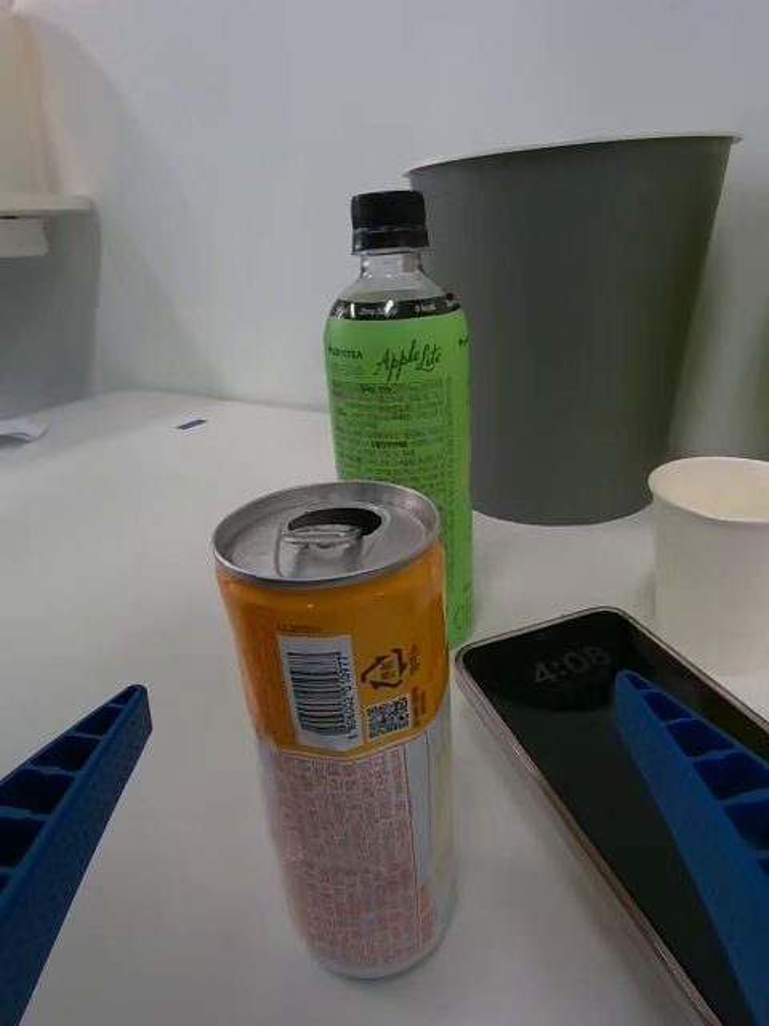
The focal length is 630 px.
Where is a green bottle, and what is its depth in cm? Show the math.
Pixel: (399, 401)
Opposite edges: (332, 422), (470, 418)
Size in pixels = √((470 − 332)² + (422 − 418)²) = 138 px
Physical size ≈ 6.0 cm
Distance = focal length × physical size / size in pixels = 630 × 6.0 / 138 = 27.4 cm
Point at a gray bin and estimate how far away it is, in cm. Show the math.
Pixel: (583, 319)
Opposite edges: (571, 145), (616, 518)
Size in pixels = √((616 − 571)² + (518 − 145)²) = 376 px
Physical size ≈ 23.2 cm
Distance = focal length × physical size / size in pixels = 630 × 23.2 / 376 = 38.9 cm
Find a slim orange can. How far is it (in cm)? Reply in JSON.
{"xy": [351, 722], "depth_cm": 13.5}
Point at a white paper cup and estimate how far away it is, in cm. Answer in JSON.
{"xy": [716, 553], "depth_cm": 25.3}
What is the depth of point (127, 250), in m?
0.856
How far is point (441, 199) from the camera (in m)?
0.362
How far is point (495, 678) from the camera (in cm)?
23.4
